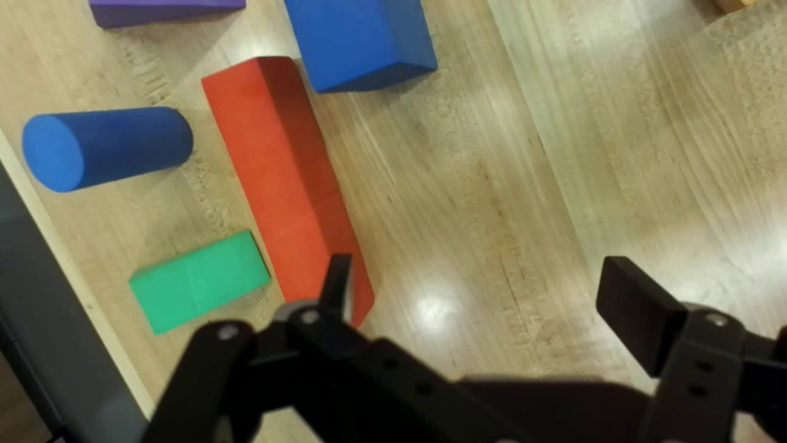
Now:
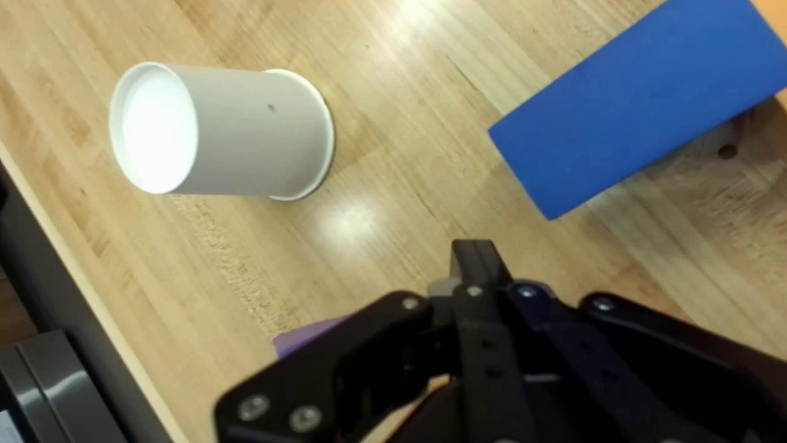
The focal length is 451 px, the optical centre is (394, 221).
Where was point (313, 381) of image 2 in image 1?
on the gripper
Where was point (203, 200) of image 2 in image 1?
out of view
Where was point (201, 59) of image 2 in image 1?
out of view
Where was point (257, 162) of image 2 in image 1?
out of view
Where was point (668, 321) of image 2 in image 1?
on the gripper
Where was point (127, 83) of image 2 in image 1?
out of view
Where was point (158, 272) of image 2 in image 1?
out of view
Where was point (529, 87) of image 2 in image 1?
out of view
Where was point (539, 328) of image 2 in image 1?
on the gripper
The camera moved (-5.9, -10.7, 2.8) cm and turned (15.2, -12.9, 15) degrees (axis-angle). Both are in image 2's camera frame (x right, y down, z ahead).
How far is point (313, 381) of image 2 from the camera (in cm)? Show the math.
Match in image 1: it moves with the camera, so can't triangulate
Estimated depth ≈ 9.0 cm
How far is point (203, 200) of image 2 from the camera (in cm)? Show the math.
Match in image 1: out of view, so can't triangulate
Estimated depth ≈ 31.9 cm
